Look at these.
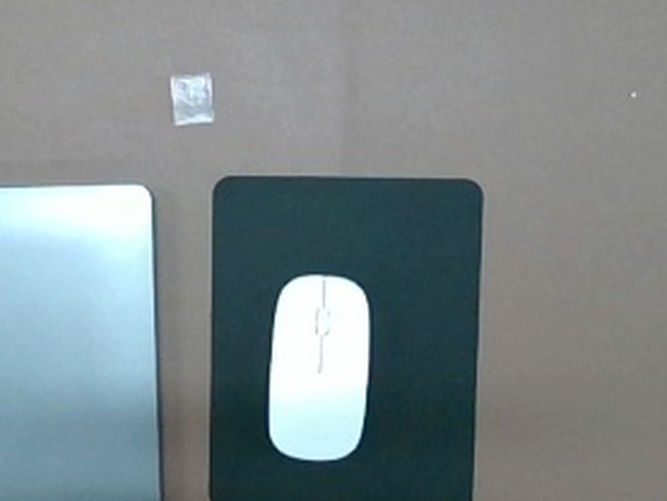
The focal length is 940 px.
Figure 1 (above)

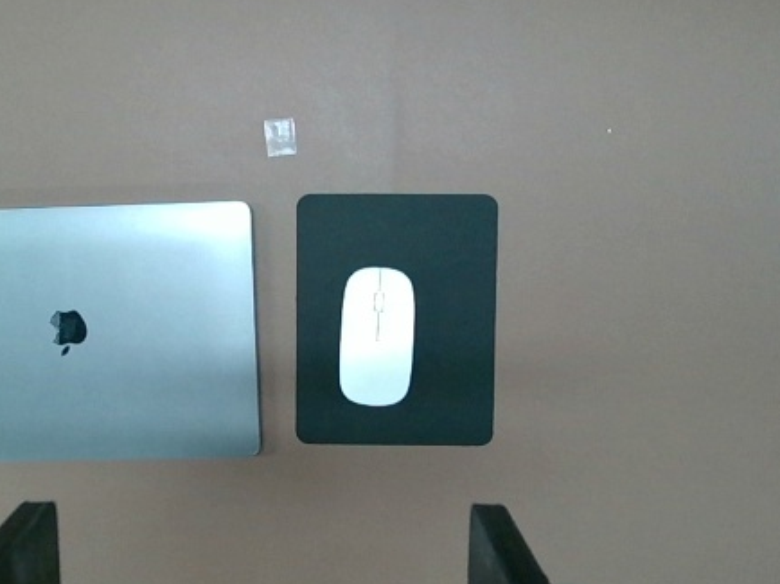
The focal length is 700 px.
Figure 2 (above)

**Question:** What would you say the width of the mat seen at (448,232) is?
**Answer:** approximately 0.162 metres

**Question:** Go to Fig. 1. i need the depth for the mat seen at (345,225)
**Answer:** approximately 0.569 metres

